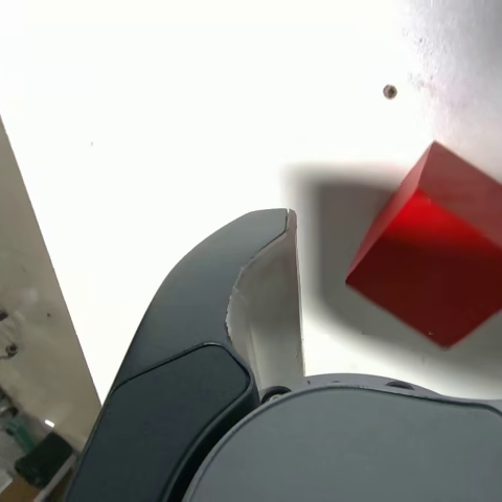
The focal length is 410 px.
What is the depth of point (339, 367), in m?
0.220
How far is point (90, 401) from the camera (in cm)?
229.7
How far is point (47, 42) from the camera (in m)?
0.184
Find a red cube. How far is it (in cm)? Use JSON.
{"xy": [449, 251], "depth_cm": 11.2}
